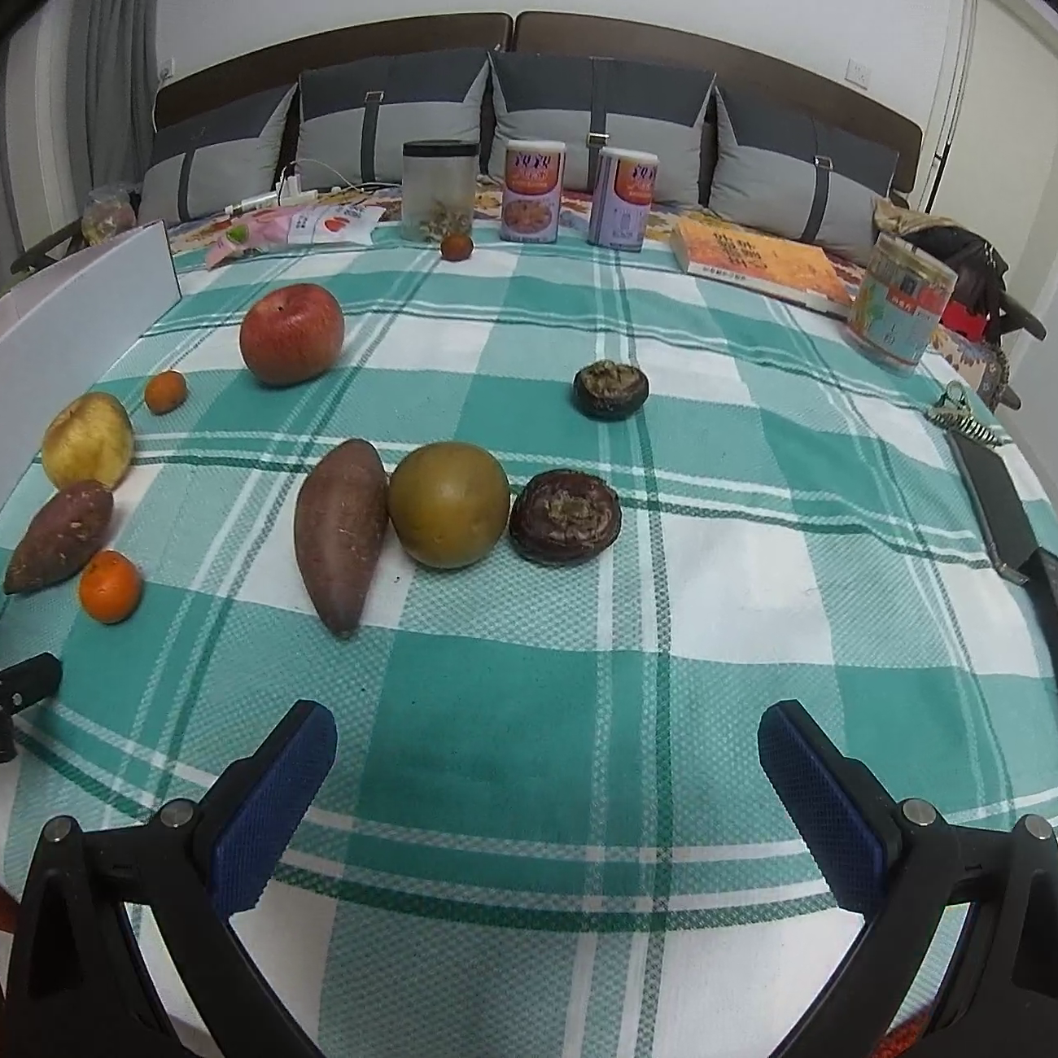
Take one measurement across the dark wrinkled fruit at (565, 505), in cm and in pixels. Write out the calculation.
Physical span ≈ 3.9 cm
Edges: (565, 469), (565, 565)
Span in pixels = 565 - 469 = 96 px
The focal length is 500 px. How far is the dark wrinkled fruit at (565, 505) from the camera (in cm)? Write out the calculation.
Distance = focal length · physical span / span in pixels = 500 · 3.9 / 96 = 20.3 cm
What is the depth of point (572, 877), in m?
0.131
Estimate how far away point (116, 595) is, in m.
0.156
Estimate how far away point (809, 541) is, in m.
0.226
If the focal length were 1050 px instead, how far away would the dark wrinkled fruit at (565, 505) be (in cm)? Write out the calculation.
Distance = focal length · physical span / span in pixels = 1050 · 3.9 / 96 = 42.7 cm
